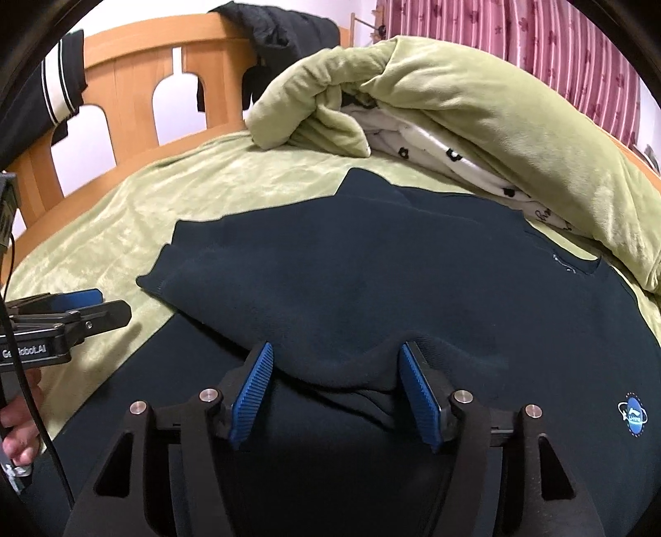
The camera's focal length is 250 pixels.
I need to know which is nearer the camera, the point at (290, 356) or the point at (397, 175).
point at (290, 356)

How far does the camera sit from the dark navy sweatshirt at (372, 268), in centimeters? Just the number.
16.5

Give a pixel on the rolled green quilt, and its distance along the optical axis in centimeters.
(475, 104), 25.1 cm

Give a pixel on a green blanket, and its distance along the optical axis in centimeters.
(124, 214), 28.4 cm

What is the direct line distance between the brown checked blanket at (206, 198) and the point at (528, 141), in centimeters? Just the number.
no brown checked blanket in this image

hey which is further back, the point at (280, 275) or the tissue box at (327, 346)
can't see any tissue box

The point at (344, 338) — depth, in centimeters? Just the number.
12.9

